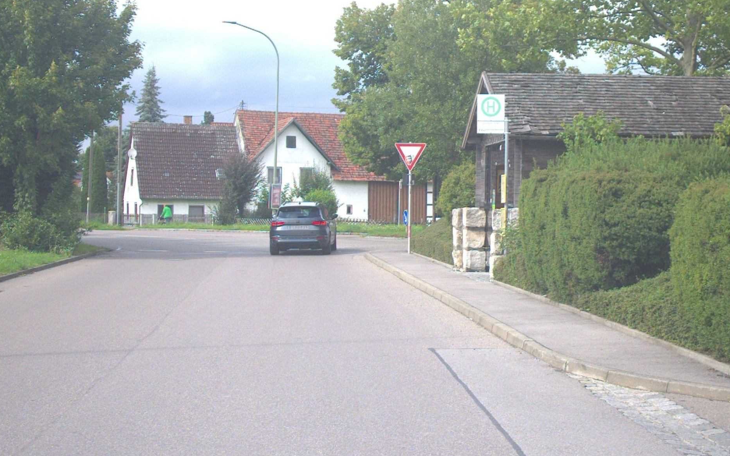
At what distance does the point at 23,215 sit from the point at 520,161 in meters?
19.8

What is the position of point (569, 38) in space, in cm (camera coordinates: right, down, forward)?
(490, -452, 3206)

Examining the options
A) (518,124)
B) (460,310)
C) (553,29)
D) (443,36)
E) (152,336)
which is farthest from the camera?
(443,36)

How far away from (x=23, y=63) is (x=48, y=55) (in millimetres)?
997

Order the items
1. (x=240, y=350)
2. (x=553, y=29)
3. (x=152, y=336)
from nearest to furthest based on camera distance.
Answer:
(x=240, y=350), (x=152, y=336), (x=553, y=29)

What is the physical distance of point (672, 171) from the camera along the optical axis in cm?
1538

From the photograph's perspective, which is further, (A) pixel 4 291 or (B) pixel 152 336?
(A) pixel 4 291

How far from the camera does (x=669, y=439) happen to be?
873 cm

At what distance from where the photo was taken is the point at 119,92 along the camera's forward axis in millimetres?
38624

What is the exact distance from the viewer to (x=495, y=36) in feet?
119

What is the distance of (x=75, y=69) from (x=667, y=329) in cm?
2733

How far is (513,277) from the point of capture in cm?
2234

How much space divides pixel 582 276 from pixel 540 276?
250 cm

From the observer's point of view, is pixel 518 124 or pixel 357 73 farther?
pixel 357 73

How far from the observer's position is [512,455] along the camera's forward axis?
8.23 meters

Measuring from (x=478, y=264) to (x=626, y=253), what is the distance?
476 inches

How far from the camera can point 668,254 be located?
15.0 meters

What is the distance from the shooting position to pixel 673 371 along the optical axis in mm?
11472

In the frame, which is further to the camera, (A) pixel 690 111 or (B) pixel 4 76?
(B) pixel 4 76

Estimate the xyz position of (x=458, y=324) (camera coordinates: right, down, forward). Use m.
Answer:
(1.19, 1.23, 17.13)

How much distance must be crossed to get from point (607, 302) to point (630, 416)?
19.3 ft

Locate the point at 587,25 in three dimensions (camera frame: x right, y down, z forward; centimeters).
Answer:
(543, -491, 3257)

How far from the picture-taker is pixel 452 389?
1115 centimetres
